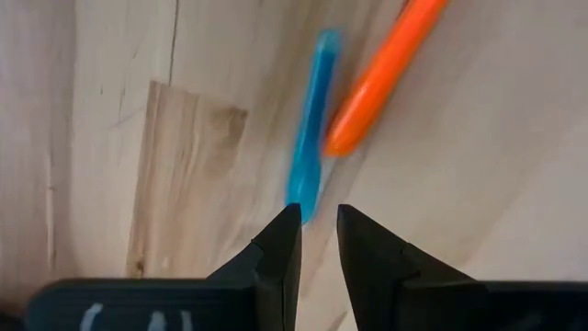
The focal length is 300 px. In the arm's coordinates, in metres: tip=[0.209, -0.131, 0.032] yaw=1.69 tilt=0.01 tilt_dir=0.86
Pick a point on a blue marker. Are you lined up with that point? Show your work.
Blue marker: pixel (310, 138)
Going straight down, the gripper lands at: (317, 185)
Error right in the image ≈ -0.003 m
Error up in the image ≈ 0.023 m
Image right, in the arm's axes = (cos(yaw), sin(yaw)) = (cos(1.69), sin(1.69)) = (-0.119, 0.993)
Image up, in the arm's axes = (-sin(yaw), cos(yaw)) = (-0.993, -0.119)
Move = error right × image right + error up × image up = -0.003 × (-0.119, 0.993) + 0.023 × (-0.993, -0.119) = (-0.022, -0.006) m
Goal = tip + move = (0.209, -0.131) + (-0.022, -0.006) = (0.187, -0.137) m
Distance to move = √((-0.022)² + (-0.006)²) = 0.023 m
Lined up (within 0.02 m)? 0.023 ≥ 0.02, so no
